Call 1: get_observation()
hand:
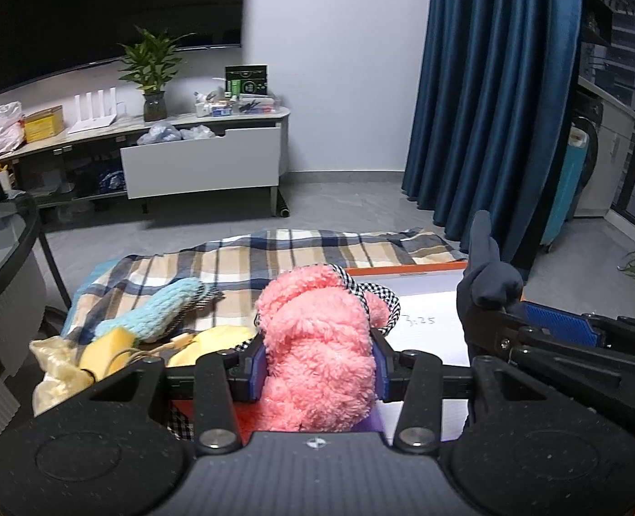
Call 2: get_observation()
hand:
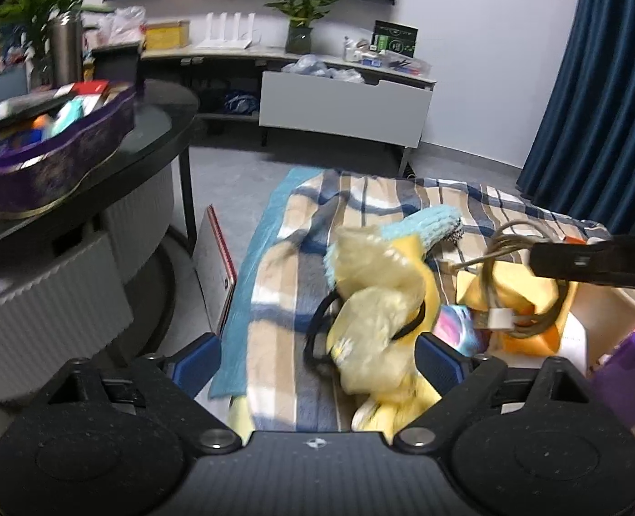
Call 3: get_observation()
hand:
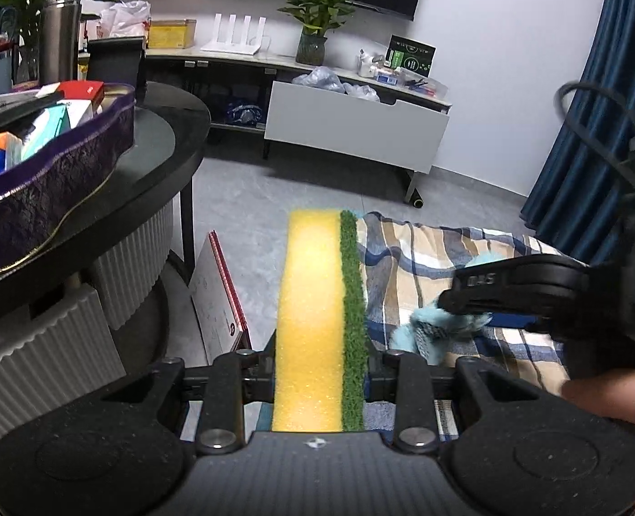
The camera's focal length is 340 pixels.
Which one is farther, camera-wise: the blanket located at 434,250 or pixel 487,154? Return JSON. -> {"result": "pixel 487,154"}
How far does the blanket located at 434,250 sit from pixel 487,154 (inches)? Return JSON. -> {"result_in": 58.8}
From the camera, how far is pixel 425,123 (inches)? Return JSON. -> {"result_in": 41.1}
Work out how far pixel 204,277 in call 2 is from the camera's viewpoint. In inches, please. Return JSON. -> {"result_in": 27.8}
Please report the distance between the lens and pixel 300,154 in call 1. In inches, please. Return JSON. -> {"result_in": 67.9}
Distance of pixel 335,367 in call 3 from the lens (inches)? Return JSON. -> {"result_in": 3.9}
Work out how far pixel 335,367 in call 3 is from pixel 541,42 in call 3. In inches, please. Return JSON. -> {"result_in": 71.7}
